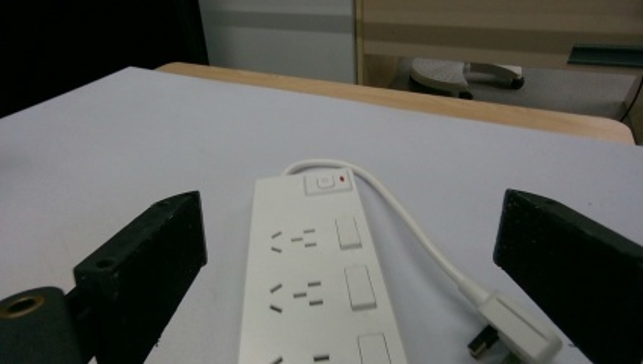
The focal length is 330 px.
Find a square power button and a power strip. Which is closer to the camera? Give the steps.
Square power button: pixel (325, 182), depth ≈ 27.4 cm
Power strip: pixel (317, 311), depth ≈ 18.4 cm
Depths: 18.4 < 27.4
Closer to the camera: power strip
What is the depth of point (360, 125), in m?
0.40
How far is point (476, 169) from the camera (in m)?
0.31
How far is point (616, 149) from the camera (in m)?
0.32
